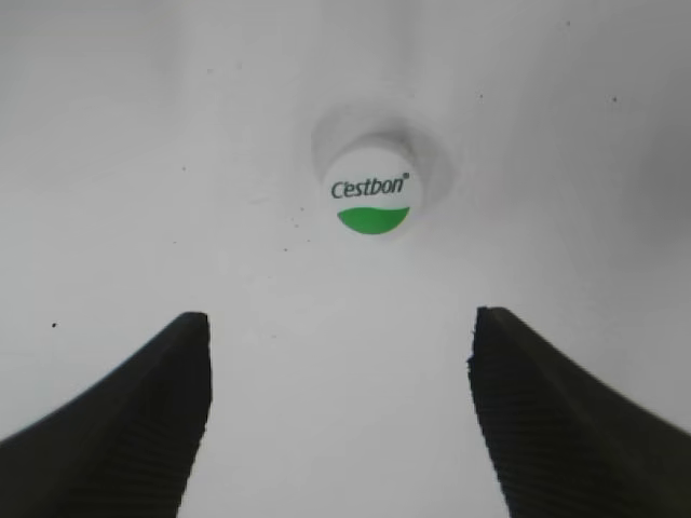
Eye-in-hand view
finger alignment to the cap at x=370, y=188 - Right 1 cm, up 3 cm
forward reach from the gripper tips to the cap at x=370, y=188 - 3 cm
